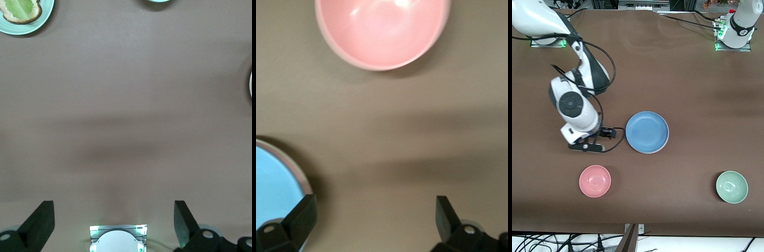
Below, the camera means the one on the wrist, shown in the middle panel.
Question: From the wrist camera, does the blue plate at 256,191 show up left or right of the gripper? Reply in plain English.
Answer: The blue plate at 256,191 lies to the gripper's left.

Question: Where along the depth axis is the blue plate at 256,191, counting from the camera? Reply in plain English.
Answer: From the lens, the blue plate at 256,191 is about 11.8in away.

